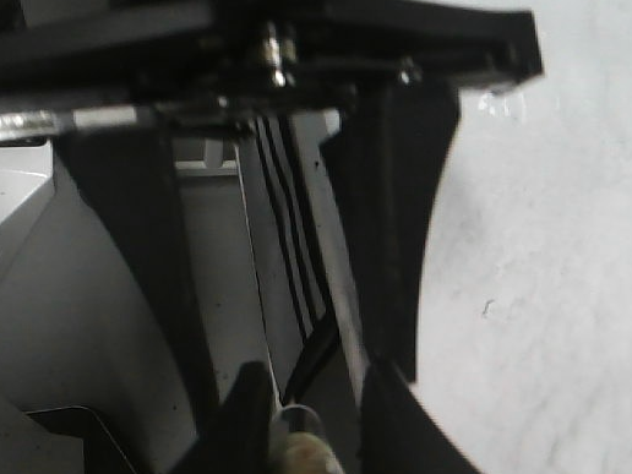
How much is the distance from the surface at (621, 124) to the surface at (354, 355)? Tell me briefly.
=> Straight line: 15.9 cm.
State how much farther from the camera the surface at (354, 355) is than the surface at (229, 459). Tell me briefly.
=> 22.0 cm, approximately.
Say the depth of the surface at (338, 108). Tell me briefly.
=> 16.8 cm from the camera.
